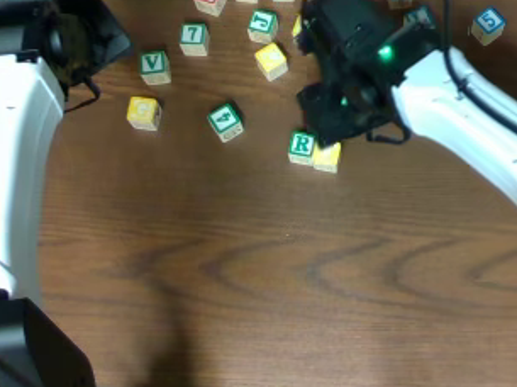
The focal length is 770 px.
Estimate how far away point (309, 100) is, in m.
0.800
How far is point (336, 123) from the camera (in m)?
0.806
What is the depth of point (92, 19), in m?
0.709
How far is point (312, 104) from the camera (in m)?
0.801
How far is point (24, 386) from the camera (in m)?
0.415
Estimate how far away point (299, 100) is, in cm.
82.1
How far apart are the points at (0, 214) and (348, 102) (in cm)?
37.9
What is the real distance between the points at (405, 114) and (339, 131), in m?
0.188
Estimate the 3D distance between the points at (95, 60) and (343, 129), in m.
0.252
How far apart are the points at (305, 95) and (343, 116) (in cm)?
4.5
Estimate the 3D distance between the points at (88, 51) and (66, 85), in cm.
11.0
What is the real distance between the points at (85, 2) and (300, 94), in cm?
22.6
